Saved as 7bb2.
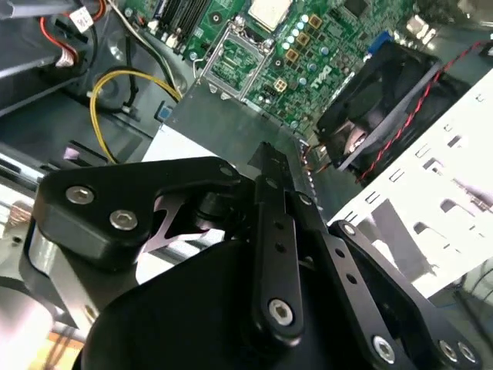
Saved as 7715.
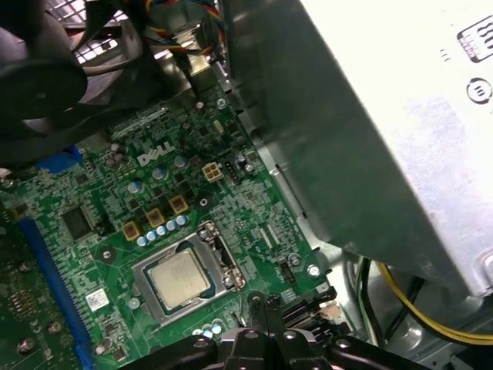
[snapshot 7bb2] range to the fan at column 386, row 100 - 21.9 cm
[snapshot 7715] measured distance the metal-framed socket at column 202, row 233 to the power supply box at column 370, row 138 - 15.0 cm
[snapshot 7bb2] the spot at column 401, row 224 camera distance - 36.2 cm
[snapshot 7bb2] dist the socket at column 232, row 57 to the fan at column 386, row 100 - 16.5 cm
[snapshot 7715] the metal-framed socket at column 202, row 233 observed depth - 20.7 cm
